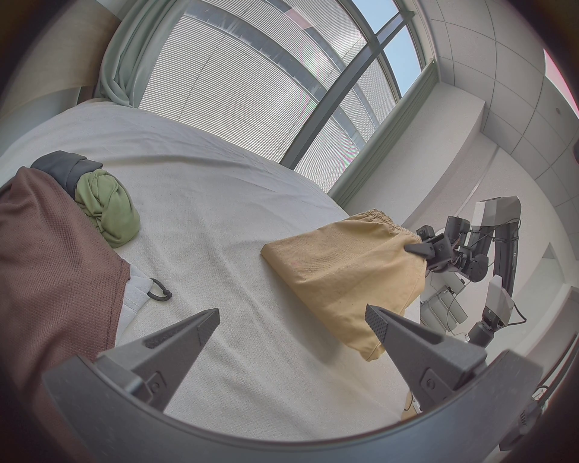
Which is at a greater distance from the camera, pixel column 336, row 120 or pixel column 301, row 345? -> pixel column 336, row 120
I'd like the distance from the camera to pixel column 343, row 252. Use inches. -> Its depth is about 10.1 in.
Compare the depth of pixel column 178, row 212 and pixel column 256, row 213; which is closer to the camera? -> Pixel column 178, row 212, it seems.
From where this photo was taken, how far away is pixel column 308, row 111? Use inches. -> Its depth is about 47.1 in.
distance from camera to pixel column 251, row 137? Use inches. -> I'd say 44.9 in.
